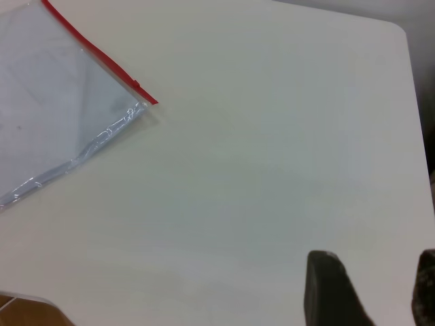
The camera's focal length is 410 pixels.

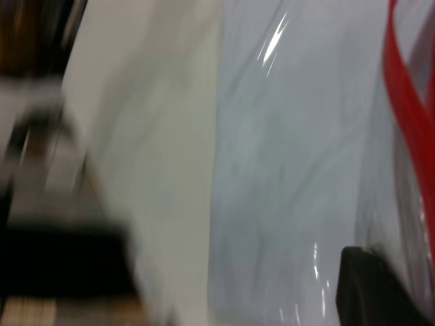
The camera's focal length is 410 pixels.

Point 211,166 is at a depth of 29.4 cm.
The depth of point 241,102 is 27.5 cm.
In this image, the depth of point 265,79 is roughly 25.7 cm.
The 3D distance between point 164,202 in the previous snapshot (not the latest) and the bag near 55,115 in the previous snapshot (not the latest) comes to 20.0 cm.
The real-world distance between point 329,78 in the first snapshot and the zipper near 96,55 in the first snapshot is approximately 36.4 cm.
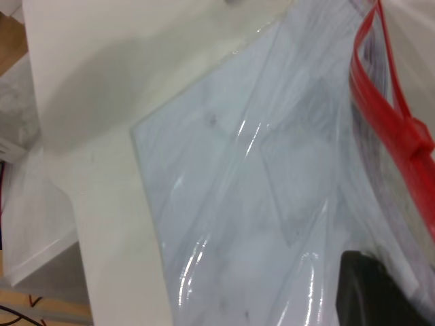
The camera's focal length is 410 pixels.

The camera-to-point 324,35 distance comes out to 32.9 cm.
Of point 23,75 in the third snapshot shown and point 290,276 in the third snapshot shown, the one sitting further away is point 23,75 in the third snapshot shown.
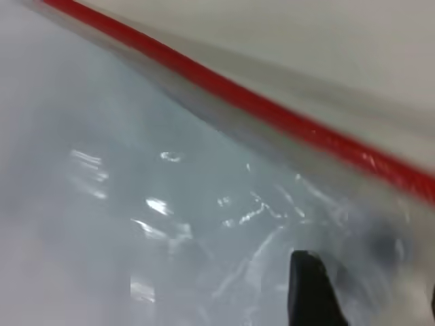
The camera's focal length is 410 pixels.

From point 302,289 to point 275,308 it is 7.4 cm.
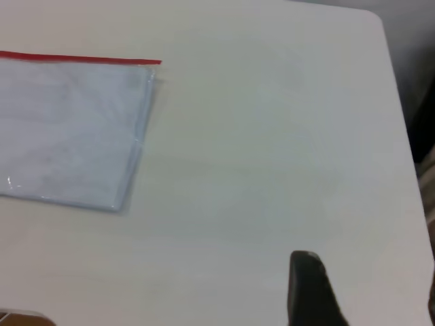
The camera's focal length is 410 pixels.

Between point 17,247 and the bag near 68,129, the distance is 17.0 cm.
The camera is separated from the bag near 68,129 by 56.6 cm.
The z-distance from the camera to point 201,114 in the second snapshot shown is 31.5 cm.
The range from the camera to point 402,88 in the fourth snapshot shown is 16.2 cm.
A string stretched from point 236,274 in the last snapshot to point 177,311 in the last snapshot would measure 7.9 cm.
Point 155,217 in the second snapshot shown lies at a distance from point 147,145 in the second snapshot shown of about 7.4 cm.
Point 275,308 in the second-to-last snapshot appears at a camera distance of 16.9 cm.
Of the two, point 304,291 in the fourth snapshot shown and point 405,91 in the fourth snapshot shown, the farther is point 405,91 in the fourth snapshot shown.
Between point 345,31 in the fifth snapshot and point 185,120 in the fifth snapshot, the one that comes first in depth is point 185,120 in the fifth snapshot.
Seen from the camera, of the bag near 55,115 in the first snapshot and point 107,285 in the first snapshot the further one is the bag near 55,115 in the first snapshot.
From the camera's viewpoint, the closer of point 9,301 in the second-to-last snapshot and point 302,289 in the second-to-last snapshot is point 302,289 in the second-to-last snapshot.
